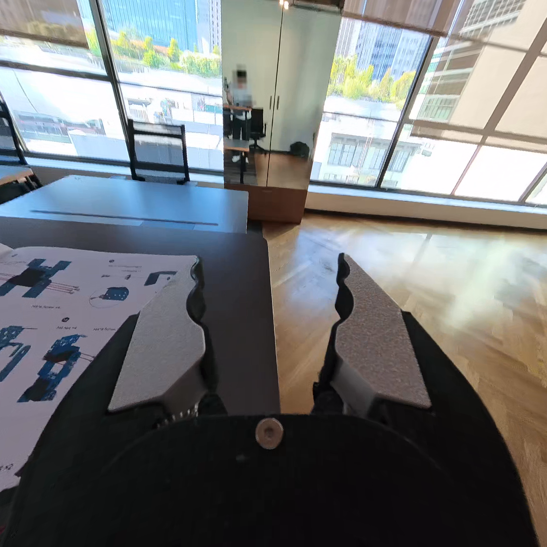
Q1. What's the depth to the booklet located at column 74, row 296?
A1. approx. 0.22 m

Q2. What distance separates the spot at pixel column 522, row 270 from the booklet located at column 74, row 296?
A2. approx. 3.89 m

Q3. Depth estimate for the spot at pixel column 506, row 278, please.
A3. approx. 2.45 m

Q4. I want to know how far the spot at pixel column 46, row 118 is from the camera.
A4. approx. 2.65 m

